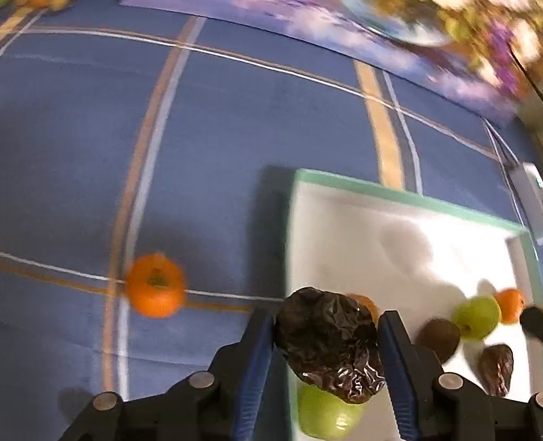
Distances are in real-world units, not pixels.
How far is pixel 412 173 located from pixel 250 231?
175 mm

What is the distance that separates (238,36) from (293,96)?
0.330ft

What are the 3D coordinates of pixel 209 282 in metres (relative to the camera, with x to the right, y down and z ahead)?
(-0.039, 0.038, 0.203)

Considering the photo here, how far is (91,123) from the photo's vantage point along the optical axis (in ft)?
0.723

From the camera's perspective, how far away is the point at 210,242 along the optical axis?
0.702 feet

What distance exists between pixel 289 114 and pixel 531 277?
31.5 centimetres

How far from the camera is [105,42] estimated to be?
10.12 inches

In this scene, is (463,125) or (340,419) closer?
(340,419)

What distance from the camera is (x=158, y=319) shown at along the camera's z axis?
183mm

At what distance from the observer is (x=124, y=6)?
0.289 m

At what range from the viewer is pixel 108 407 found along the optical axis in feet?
0.219

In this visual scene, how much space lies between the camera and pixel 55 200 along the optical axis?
19.0 cm

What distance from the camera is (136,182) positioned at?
0.214 meters

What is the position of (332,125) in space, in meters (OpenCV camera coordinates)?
(0.054, -0.088, 0.291)

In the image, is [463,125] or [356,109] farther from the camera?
[463,125]

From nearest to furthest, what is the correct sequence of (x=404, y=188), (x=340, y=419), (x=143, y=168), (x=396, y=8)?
1. (x=340, y=419)
2. (x=143, y=168)
3. (x=404, y=188)
4. (x=396, y=8)

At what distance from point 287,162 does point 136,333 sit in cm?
16.7
